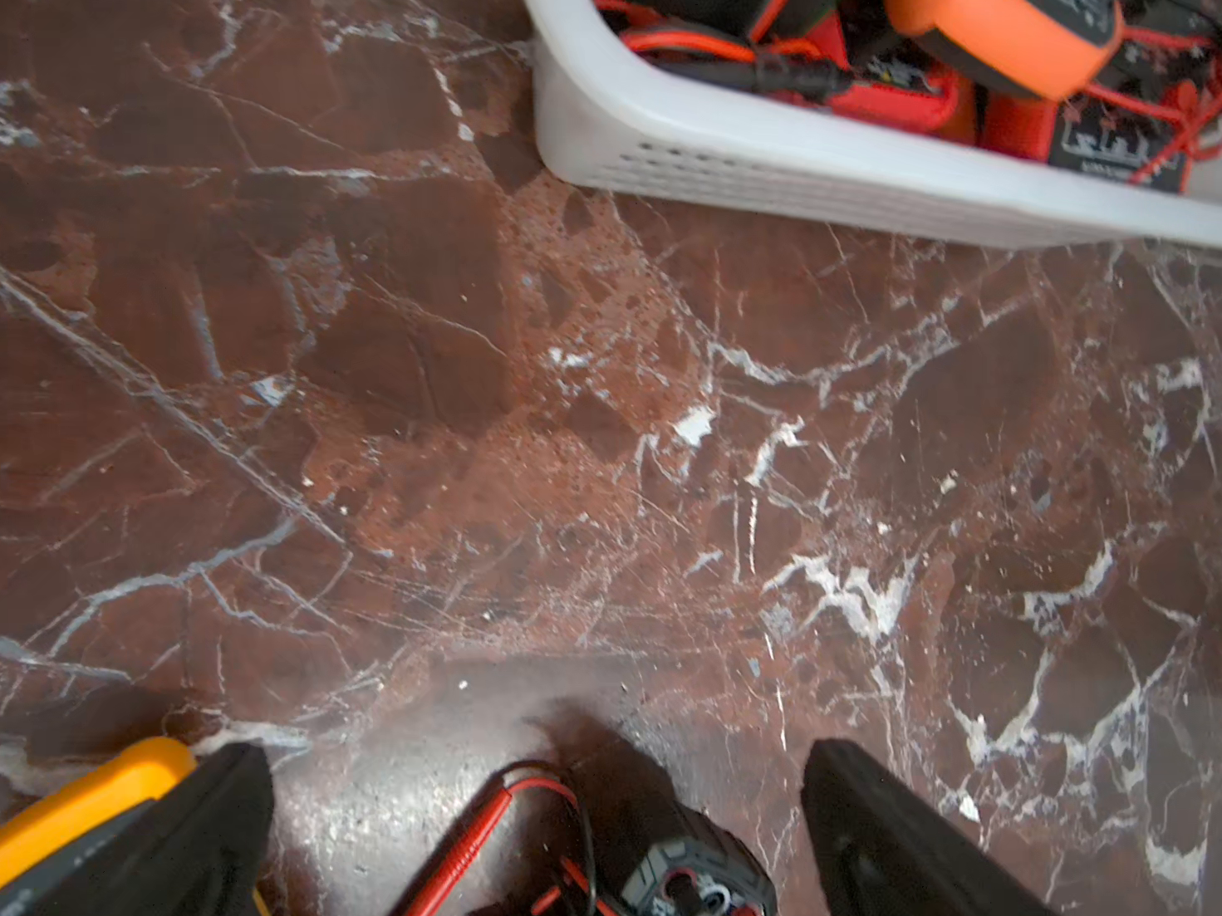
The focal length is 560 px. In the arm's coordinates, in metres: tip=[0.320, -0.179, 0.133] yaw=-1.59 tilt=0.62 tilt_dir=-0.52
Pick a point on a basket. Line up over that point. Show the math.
Basket: pixel (797, 160)
Spot straight below the gripper: (429, 619)
Offset right in the picture ≈ 0.076 m
Offset up in the picture ≈ 0.122 m
Picture right, in the arm's axes = (cos(yaw), sin(yaw)) = (cos(-1.59), sin(-1.59)) = (-0.019, -1.000)
Picture up, in the arm's axes = (-sin(yaw), cos(yaw)) = (1.000, -0.019)
Move = offset right × picture right + offset up × picture up = 0.076 × (-0.019, -1.000) + 0.122 × (1.000, -0.019) = (0.121, -0.078) m
Goal = tip + move = (0.320, -0.179) + (0.121, -0.078) = (0.441, -0.257) m
Length of the move = √(0.121² + (-0.078)²) = 0.144 m
Lined up to begin with (within 0.02 m)? 0.144 ≥ 0.02, so no
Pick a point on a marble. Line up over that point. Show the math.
Marble: pixel (414, 465)
Spot straight below the gripper: (429, 619)
Offset right in the picture ≈ -0.006 m
Offset up in the picture ≈ 0.054 m
Picture right, in the arm's axes = (cos(yaw), sin(yaw)) = (cos(-1.59), sin(-1.59)) = (-0.019, -1.000)
Picture up, in the arm's axes = (-sin(yaw), cos(yaw)) = (1.000, -0.019)
Move = offset right × picture right + offset up × picture up = -0.006 × (-0.019, -1.000) + 0.054 × (1.000, -0.019) = (0.054, 0.005) m
Goal = tip + move = (0.320, -0.179) + (0.054, 0.005) = (0.374, -0.174) m
Length of the move = √(0.054² + 0.005²) = 0.054 m
Lined up to begin with (within 0.02 m)? 0.054 ≥ 0.02, so no
